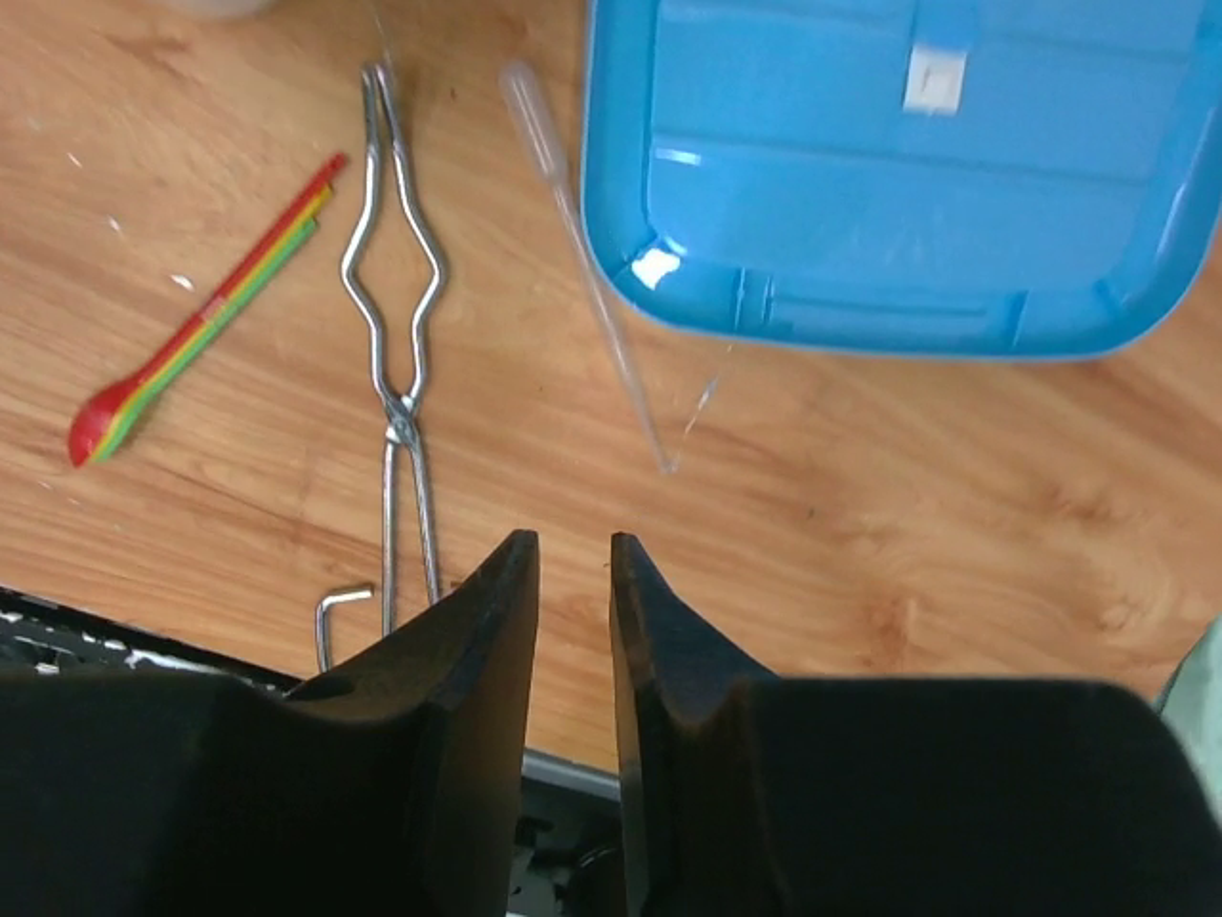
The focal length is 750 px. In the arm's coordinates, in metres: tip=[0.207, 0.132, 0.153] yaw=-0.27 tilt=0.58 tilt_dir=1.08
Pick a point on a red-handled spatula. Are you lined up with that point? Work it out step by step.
Red-handled spatula: at (210, 316)
Going straight down, the gripper lands at: (535, 396)
Offset right in the image ≈ -0.111 m
Offset up in the image ≈ 0.031 m
Image right, in the arm's axes = (cos(yaw), sin(yaw)) = (cos(-0.27), sin(-0.27)) = (0.964, -0.267)
Image up, in the arm's axes = (-sin(yaw), cos(yaw)) = (0.267, 0.964)
Move = offset right · image right + offset up · image up = -0.111 · (0.964, -0.267) + 0.031 · (0.267, 0.964) = (-0.099, 0.060) m
New position = tip + move = (0.207, 0.132) + (-0.099, 0.060) = (0.108, 0.192) m
Length of the move = √((-0.099)² + 0.060²) = 0.116 m
Lined up (within 0.02 m)? 0.116 ≥ 0.02, so no
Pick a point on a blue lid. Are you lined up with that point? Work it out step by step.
Blue lid: at (898, 172)
Going straight down, the gripper lands at: (535, 396)
Offset right in the image ≈ 0.129 m
Offset up in the image ≈ 0.080 m
Image right, in the arm's axes = (cos(yaw), sin(yaw)) = (cos(-0.27), sin(-0.27)) = (0.964, -0.267)
Image up, in the arm's axes = (-sin(yaw), cos(yaw)) = (0.267, 0.964)
Move = offset right · image right + offset up · image up = 0.129 · (0.964, -0.267) + 0.080 · (0.267, 0.964) = (0.146, 0.043) m
New position = tip + move = (0.207, 0.132) + (0.146, 0.043) = (0.353, 0.175) m
Length of the move = √(0.146² + 0.043²) = 0.152 m
Lined up (within 0.02 m)? 0.152 ≥ 0.02, so no
